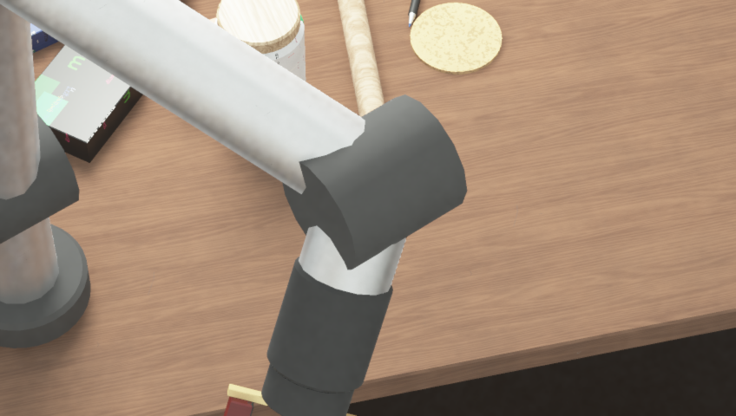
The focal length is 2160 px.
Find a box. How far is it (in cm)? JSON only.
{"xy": [82, 103], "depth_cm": 195.0}
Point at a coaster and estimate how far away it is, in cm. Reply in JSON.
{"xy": [456, 38], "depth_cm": 203.4}
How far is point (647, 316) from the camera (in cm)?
185.2
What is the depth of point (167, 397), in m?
1.801
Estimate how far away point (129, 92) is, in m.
1.966
